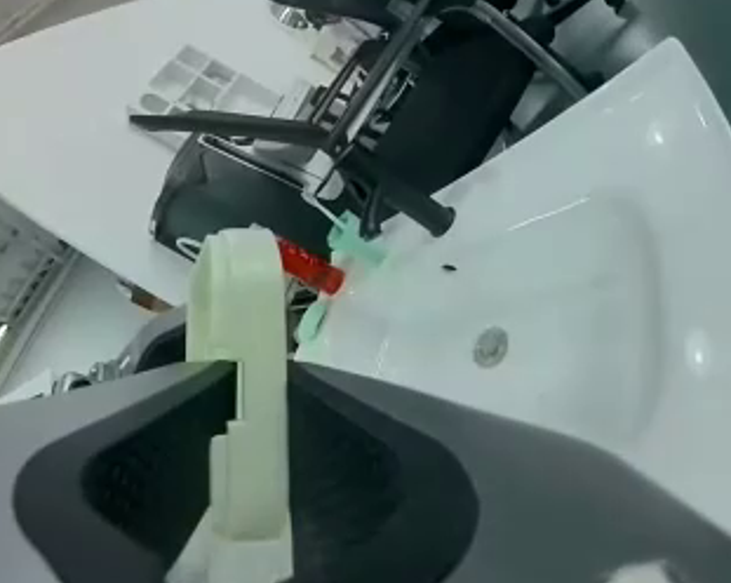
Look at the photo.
Question: From where this photo was taken, how far away is the spot at pixel 407,123?
Answer: Roughly 0.86 metres from the viewpoint.

Question: What distance is the spot at pixel 193,165 from the camera at?
Answer: It's about 1.34 metres away.

Question: Please give distance of the spot at pixel 128,158 from the spot at pixel 193,165.
Answer: Around 1.32 metres.

Question: How far is the spot at pixel 191,208 from where the picture was taken?
Answer: Its depth is about 1.40 metres.

Question: Depth to the spot at pixel 43,182, please.
Answer: Approximately 1.34 metres.

Question: How far into the scene is the spot at pixel 19,248, counting from the camera?
Answer: Depth: 2.68 metres.

Question: Is the spot at pixel 128,158 in excess of 4 metres from the lens?
Answer: No.

